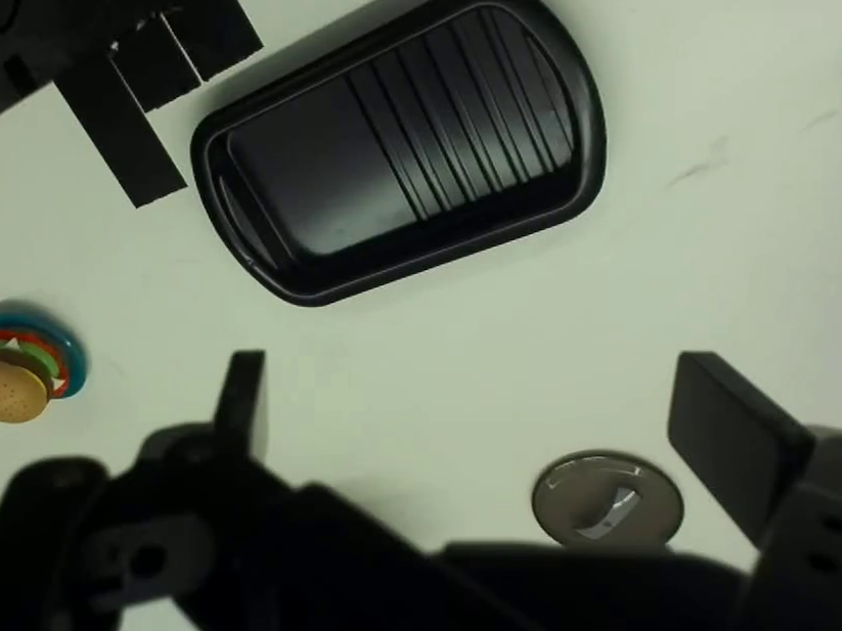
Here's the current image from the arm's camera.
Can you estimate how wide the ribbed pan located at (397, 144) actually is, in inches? Maybe 6.0 in.
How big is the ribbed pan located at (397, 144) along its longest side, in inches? Maybe 10.2 in.
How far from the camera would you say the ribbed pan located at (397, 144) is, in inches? 19.0 in from the camera.
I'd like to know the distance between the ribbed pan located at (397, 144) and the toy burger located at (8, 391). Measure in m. About 0.389 m apart.
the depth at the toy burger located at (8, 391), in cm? It's 63.2 cm away.
